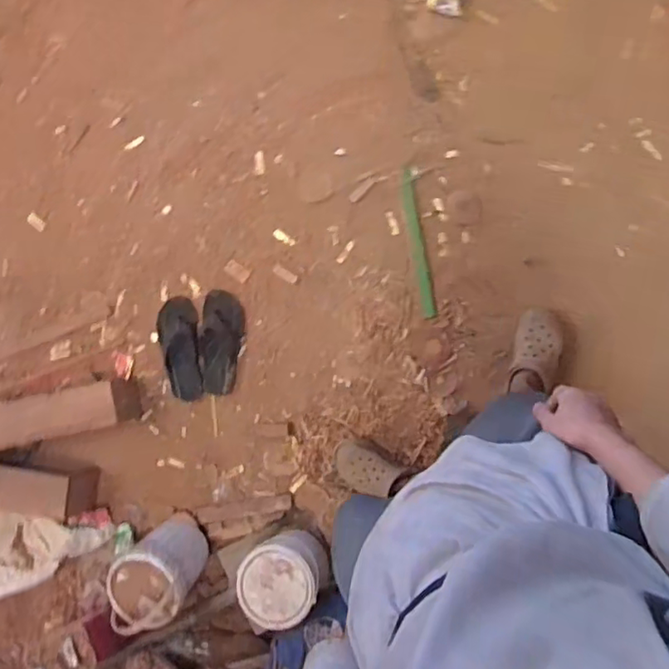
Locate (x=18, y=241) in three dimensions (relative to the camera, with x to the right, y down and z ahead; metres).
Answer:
(-0.905, -0.268, 1.739)

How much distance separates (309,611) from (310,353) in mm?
622

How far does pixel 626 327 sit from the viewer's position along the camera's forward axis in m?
1.56

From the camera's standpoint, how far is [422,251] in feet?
5.15

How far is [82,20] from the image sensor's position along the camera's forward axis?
1742 millimetres

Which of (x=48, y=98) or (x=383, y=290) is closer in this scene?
(x=383, y=290)

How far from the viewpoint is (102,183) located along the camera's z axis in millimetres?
1712

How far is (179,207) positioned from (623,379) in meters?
1.27

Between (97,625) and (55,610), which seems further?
(55,610)

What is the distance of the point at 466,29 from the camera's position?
61.37 inches

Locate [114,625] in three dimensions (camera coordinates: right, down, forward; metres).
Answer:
(-0.526, 0.697, 1.454)

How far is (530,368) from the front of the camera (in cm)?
144.3

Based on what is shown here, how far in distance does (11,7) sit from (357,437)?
5.186 ft

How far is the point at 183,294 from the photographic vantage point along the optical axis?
1643mm

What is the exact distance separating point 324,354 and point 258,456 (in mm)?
332

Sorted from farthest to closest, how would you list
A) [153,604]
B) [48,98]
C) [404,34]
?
[48,98], [404,34], [153,604]

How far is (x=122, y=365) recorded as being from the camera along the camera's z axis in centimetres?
166.8

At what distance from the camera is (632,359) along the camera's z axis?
1564mm

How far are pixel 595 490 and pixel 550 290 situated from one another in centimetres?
110.6

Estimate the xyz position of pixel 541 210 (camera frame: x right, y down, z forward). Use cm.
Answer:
(54.0, -32.4, 158.4)

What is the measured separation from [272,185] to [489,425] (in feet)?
3.24

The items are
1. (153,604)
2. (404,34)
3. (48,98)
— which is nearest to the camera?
(153,604)
